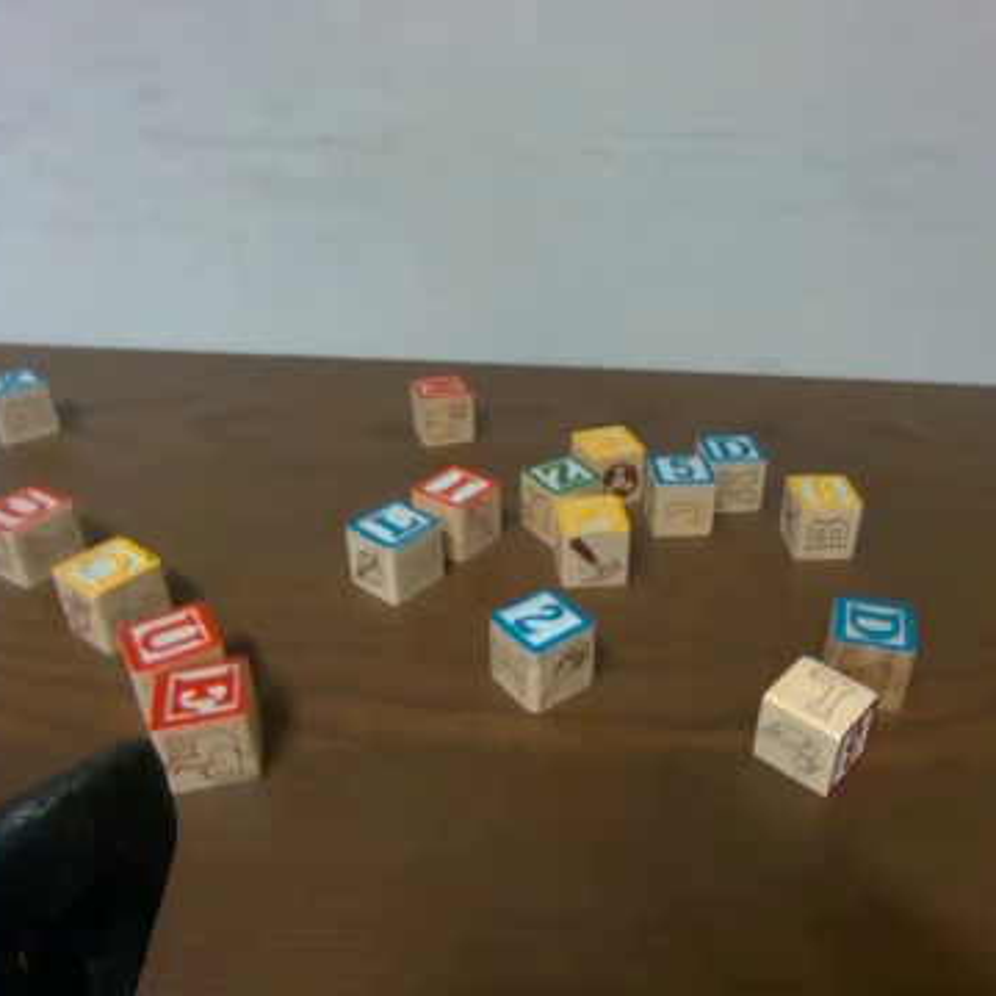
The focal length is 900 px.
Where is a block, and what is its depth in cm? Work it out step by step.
Pixel: (812, 729)
Endpoints: (787, 773), (840, 673)
Apparent size = √((840 − 787)² + (773 − 673)²) = 113 px
True size ≈ 4.0 cm
Depth = focal length × true size ÷ apparent size = 900 × 4.0 ÷ 113 = 31.9 cm
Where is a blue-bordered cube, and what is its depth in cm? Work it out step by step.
Pixel: (394, 535)
Endpoints: (352, 573), (441, 528)
Apparent size = √((441 − 352)² + (573 − 528)²) = 100 px
True size ≈ 4.4 cm
Depth = focal length × true size ÷ apparent size = 900 × 4.4 ÷ 100 = 39.6 cm
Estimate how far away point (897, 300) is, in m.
0.60
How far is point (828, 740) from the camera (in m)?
0.30
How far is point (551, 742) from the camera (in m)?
0.33
